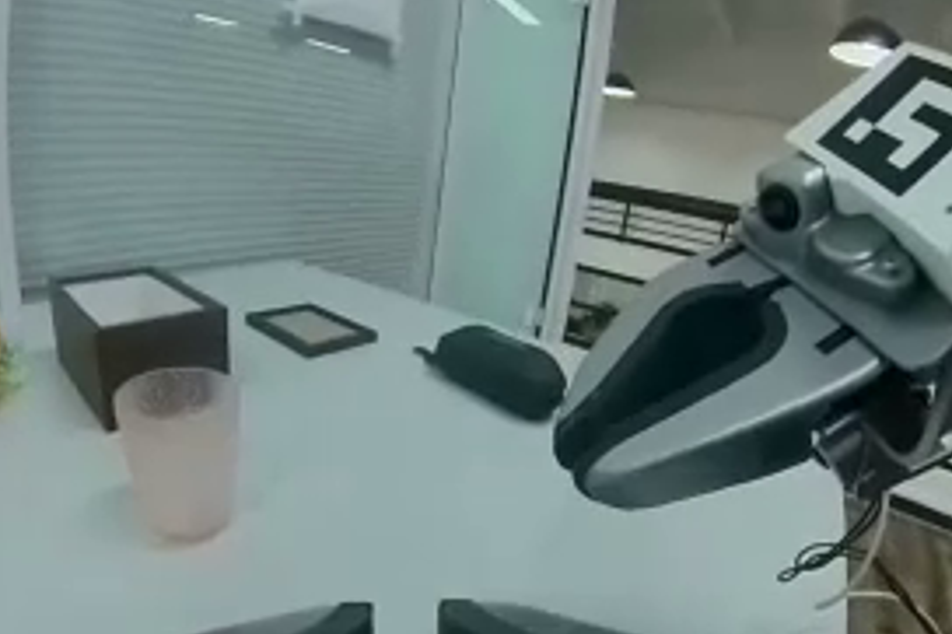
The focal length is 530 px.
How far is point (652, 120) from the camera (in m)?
4.869
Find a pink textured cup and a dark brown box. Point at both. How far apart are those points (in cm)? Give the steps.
Pink textured cup: at (190, 464), depth ≈ 29.6 cm
Dark brown box: at (99, 359), depth ≈ 40.3 cm
Difference in the image plane ≈ 14.0 cm
Depth difference = 40.3 − 29.6 = 10.7 cm
Straight-line distance = √(difference in the image plane² + depth difference²) = √(14.0² + 10.7²) = 17.6 cm
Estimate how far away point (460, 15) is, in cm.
130.7
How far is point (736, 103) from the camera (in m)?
4.075
